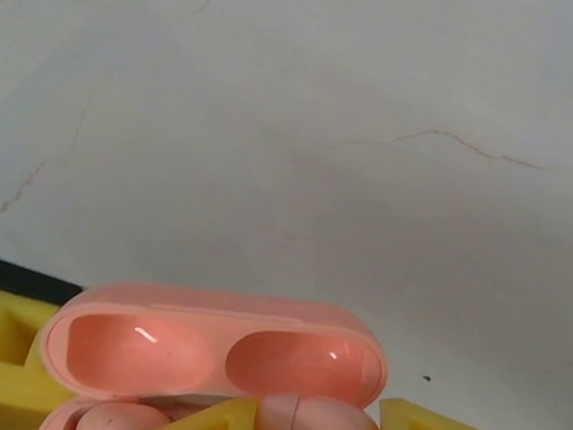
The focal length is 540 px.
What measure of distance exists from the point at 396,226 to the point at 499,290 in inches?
2.61

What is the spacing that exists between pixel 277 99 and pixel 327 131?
0.046 metres

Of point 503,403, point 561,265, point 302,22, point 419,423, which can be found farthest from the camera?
point 302,22

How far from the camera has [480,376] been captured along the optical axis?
10.22 inches

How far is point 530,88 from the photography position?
0.332m

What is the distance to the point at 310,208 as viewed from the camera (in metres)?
0.327

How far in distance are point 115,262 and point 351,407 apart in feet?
0.915

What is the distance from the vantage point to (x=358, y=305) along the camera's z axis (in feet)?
0.955

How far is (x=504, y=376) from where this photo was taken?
0.843 ft

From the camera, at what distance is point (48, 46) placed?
45.5 centimetres

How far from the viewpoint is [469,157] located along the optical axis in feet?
1.047

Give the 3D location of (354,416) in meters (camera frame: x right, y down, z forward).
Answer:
(0.011, 0.032, 0.084)

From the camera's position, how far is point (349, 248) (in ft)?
1.011

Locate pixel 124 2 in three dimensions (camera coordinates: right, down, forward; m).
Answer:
(-0.135, -0.178, 0.461)

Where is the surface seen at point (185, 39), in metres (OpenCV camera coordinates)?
(-0.077, -0.135, 0.423)

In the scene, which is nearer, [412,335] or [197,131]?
[412,335]

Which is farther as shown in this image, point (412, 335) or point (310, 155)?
point (310, 155)

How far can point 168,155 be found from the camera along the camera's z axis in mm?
371

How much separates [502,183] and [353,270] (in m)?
0.100

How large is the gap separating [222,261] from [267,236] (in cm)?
3.1

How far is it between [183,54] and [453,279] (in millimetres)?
262

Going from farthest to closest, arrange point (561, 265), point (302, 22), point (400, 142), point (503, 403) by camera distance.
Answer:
point (302, 22)
point (400, 142)
point (561, 265)
point (503, 403)

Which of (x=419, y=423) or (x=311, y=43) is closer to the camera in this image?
(x=419, y=423)
